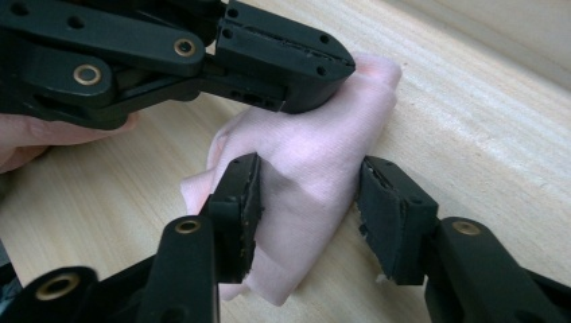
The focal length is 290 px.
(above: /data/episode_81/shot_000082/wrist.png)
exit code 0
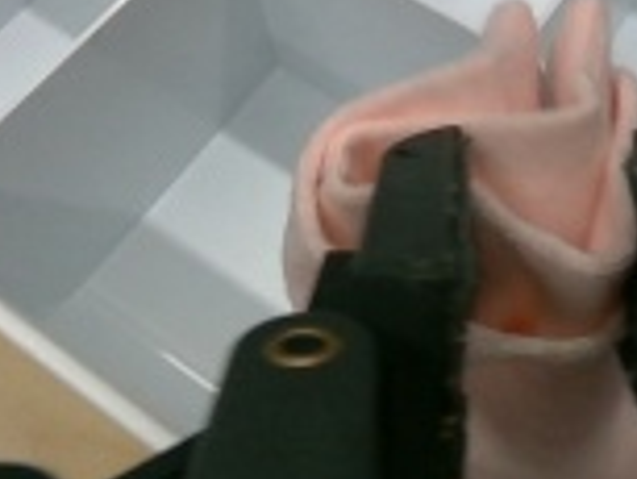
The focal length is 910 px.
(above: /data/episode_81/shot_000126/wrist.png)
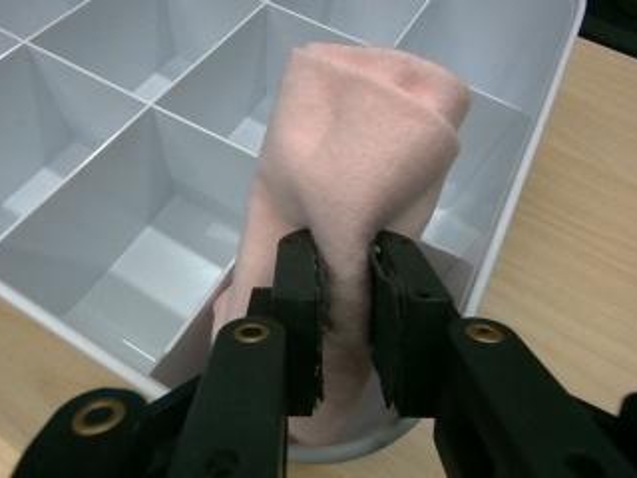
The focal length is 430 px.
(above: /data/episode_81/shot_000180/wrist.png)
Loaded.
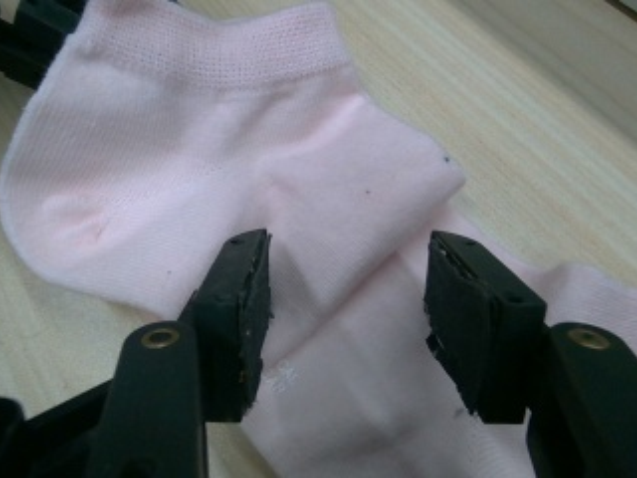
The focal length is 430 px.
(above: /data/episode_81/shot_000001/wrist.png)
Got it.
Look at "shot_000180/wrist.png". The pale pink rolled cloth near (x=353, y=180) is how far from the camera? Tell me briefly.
The camera is 8.5 centimetres from the pale pink rolled cloth near (x=353, y=180).
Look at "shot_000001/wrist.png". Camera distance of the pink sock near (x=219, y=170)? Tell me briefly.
10.1 centimetres, roughly.
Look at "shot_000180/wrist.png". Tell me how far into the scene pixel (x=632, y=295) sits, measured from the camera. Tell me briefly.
20.3 centimetres, roughly.
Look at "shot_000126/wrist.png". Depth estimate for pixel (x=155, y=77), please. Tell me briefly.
Somewhere near 17.9 centimetres.
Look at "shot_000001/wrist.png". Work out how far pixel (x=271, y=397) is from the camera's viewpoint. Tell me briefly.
It's 9.4 centimetres away.
